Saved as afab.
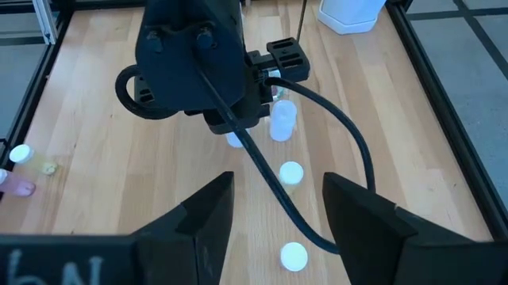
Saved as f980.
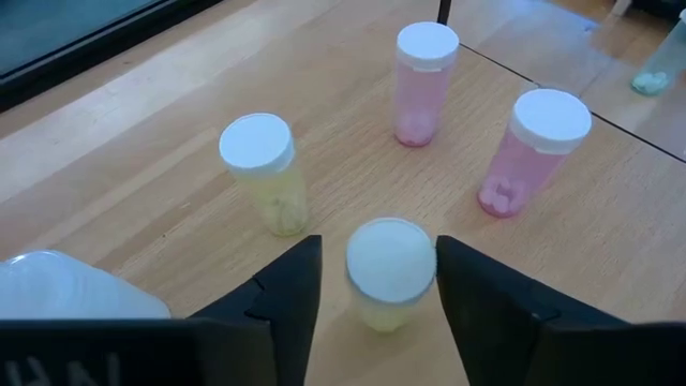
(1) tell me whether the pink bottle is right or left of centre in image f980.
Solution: right
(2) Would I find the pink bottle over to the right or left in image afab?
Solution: left
